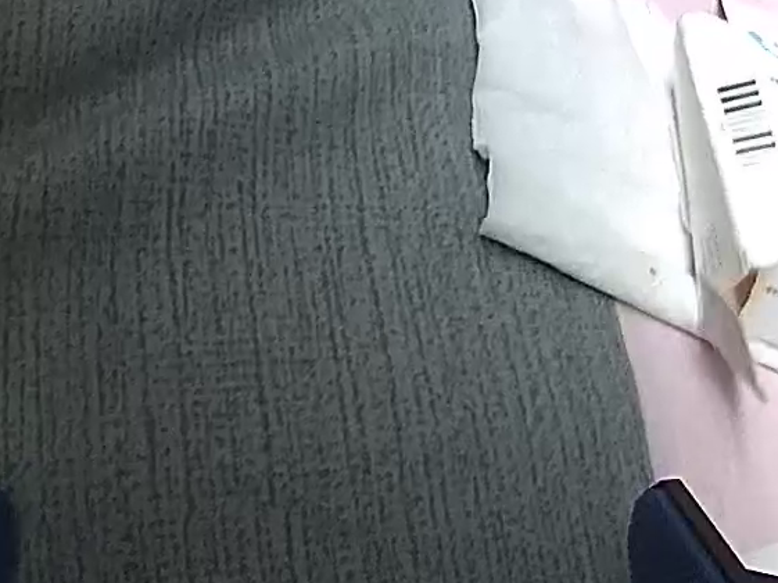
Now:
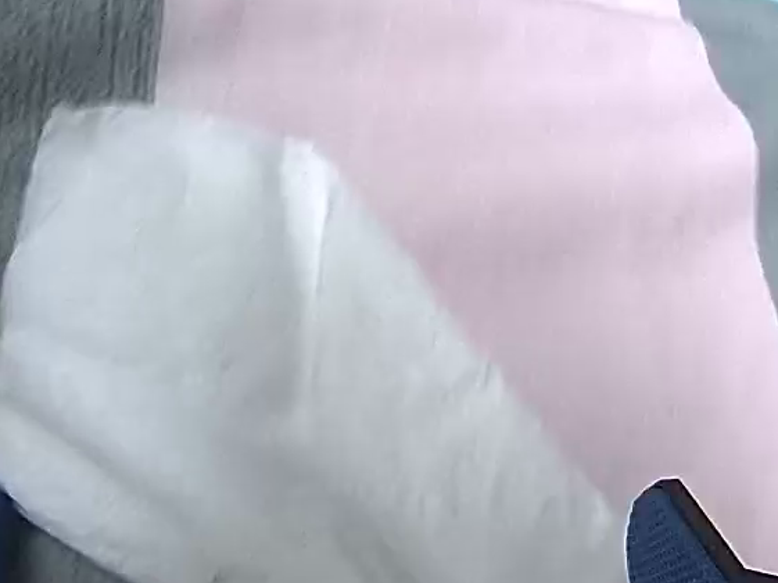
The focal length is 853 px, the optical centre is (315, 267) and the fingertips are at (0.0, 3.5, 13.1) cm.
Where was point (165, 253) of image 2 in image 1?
[582, 48]
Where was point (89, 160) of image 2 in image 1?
out of view
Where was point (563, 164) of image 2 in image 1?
out of view
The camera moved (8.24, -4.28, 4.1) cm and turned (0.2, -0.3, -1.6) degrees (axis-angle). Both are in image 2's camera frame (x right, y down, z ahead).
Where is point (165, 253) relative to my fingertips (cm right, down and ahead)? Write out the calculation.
Match in image 1: (582, 48)
Lens distortion: large, but it has little effect on this depth
Without the rotation = (582, 48) rotated by (-0.2, 0.3, 1.6) degrees = (593, 58)
Shift in x = 593 - 165 = 428 px
Pixels from centre = 593 - 315 = 278 px
Depth = (focal length * move right - pixels from centre * move ahead) / shift = (853 * 8.24 - 278 * 4.1) / 428 = (7028.72 - 1139.8) / 428 = 5888.92 / 428 = 13.8 cm
Right of the camera = (x - centre x) * depth / focal length = (165 - 315) * 13.8 / 853 = -2.4 cm
Down from the camera = (y - centre y) * depth / focal length = (253 - 267) * 13.8 / 853 = -0.2 cm
Offset = (right, down, depth) - fingertips = (-2.4, -0.2, 13.8) - (0.0, 3.5, 13.1) = (-2.4, -3.7, 0.7) cm
Would the fingertips close on that exact spot? no
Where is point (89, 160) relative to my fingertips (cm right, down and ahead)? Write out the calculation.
Match in image 1: out of view, so can't triangulate
Estimated depth ≈ 13.6 cm
Right of the camera = (x - centre x) * depth / focal length = (89 - 315) * 13.6 / 853 = -3.6 cm
Down from the camera = (y - centre y) * depth / focal length = (160 - 267) * 13.6 / 853 = -1.7 cm
Offset = (right, down, depth) - fingertips = (-3.6, -1.7, 13.6) - (0.0, 3.5, 13.1) = (-3.6, -5.2, 0.5) cm
Would the fingertips close on that exact spot? no
